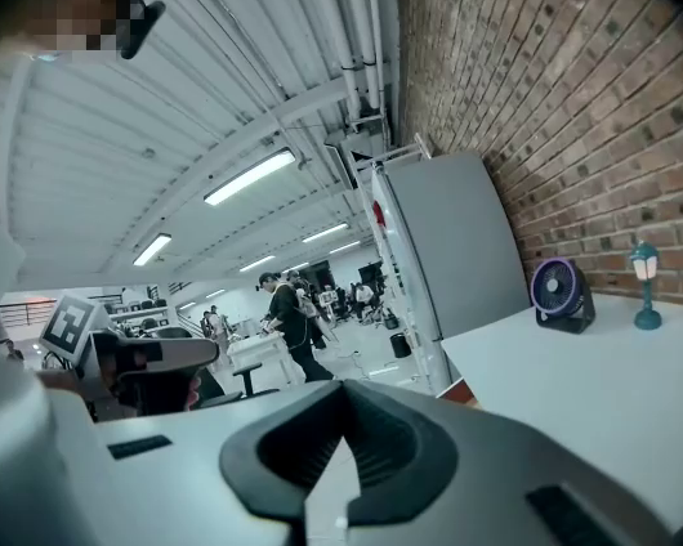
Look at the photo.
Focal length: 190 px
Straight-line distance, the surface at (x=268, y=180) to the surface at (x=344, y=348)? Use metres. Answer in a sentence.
My estimate is 2.94 meters.

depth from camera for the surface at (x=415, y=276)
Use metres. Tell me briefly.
0.82 meters, roughly.

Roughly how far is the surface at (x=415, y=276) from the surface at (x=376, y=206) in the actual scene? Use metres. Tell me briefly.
Best guess: 0.47 meters.

